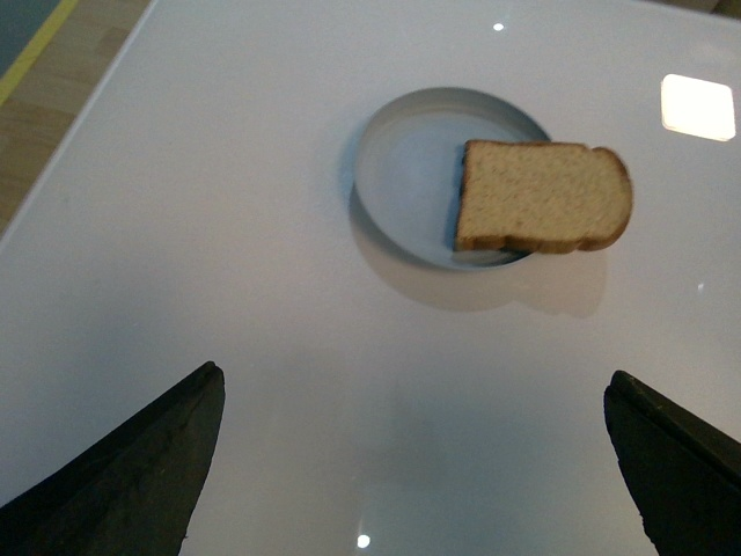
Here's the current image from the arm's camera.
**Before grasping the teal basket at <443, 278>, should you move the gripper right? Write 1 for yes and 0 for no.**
I'd need a view that shows the teal basket, and this one doesn't.

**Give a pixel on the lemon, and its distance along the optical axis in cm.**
I don't see a lemon.

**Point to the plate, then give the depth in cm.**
<406, 161>, 43.5 centimetres

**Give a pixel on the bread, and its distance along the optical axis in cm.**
<538, 195>, 38.5 centimetres

